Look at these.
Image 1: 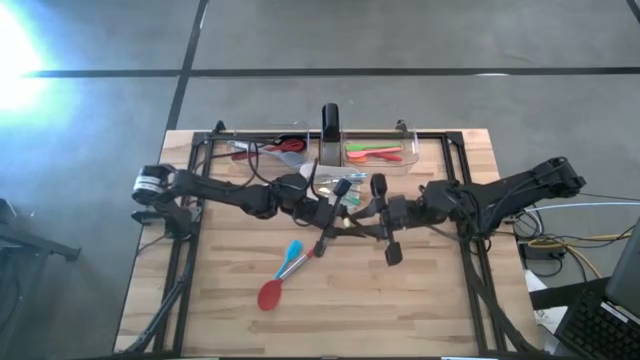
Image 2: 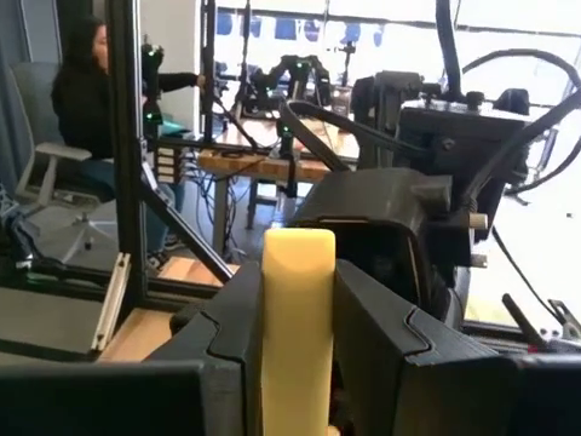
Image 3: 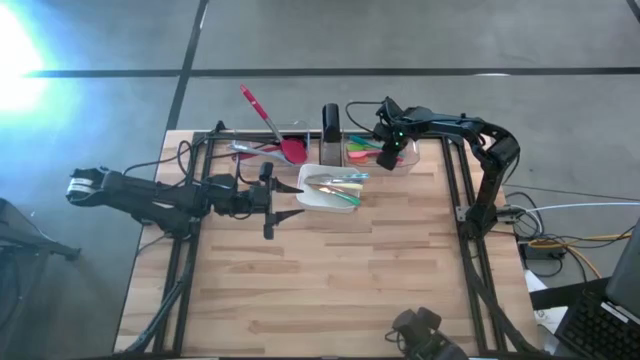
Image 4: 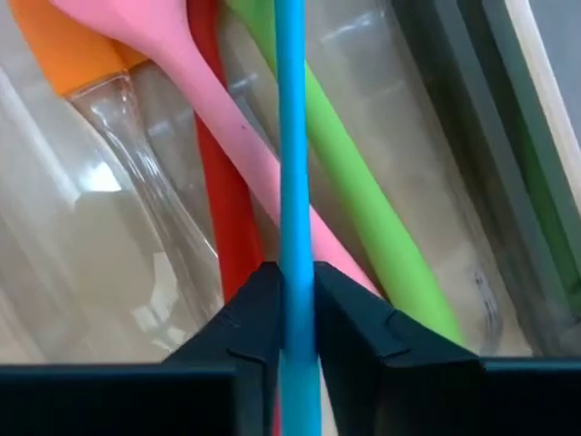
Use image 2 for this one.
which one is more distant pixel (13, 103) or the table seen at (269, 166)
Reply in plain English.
Of pixel (13, 103) and the table seen at (269, 166), the more remote from the camera is pixel (13, 103).
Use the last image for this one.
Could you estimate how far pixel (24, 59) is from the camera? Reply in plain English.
Seen from the camera, pixel (24, 59) lies at a depth of 0.1 metres.
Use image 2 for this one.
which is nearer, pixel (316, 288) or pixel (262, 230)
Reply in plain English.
Of pixel (316, 288) and pixel (262, 230), nearest the camera position is pixel (316, 288).
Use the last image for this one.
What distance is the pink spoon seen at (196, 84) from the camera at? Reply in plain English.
The pink spoon seen at (196, 84) has a depth from the camera of 0.1 metres.
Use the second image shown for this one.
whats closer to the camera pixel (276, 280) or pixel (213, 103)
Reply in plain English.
In the comparison between pixel (276, 280) and pixel (213, 103), the closer to the camera is pixel (276, 280).
